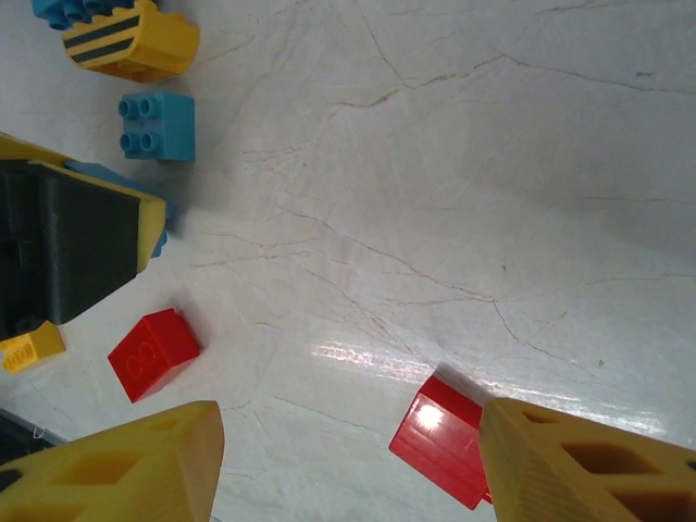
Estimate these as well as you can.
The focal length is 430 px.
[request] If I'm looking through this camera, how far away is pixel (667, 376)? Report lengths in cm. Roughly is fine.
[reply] 14
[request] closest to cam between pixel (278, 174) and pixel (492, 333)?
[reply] pixel (492, 333)
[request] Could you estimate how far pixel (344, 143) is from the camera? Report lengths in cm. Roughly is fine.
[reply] 18
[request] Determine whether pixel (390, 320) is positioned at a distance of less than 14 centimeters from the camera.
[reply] No
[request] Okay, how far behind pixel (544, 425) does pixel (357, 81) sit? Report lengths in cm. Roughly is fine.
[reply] 10
